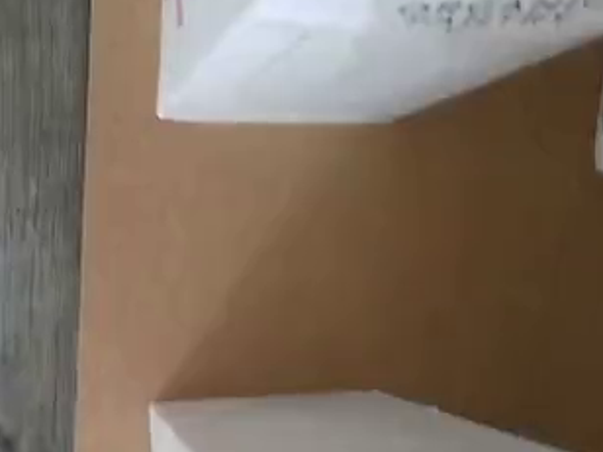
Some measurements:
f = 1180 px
<question>Estimate, in the real 3D scene, the distance from point (410, 65) to point (310, 282). (Unit: cm) Just the number.</question>
<answer>11.9</answer>
<question>What's the straight distance from point (560, 331) over to point (427, 310)? (Unit: cm) Just the number.</question>
<answer>3.9</answer>
<question>From the camera's point of view, is point (560, 331) or point (241, 38) farther away?</question>
<answer>point (560, 331)</answer>
<question>What is the distance between the camera and point (539, 304)? (Unit: cm) Just the number.</question>
<answer>34.2</answer>
<question>In three-dimensional space, how far apart are point (263, 276) and point (241, 38)? (Unit: cm) Just the number.</question>
<answer>13.1</answer>
<question>Point (410, 65) or point (263, 276), farther from camera?</question>
<answer>point (263, 276)</answer>
<question>Camera-to-point (427, 310) range? (Unit: cm) Just the number.</question>
<answer>33.7</answer>
<question>depth of point (310, 282)
(Unit: cm) Just the number.</question>
<answer>33.1</answer>
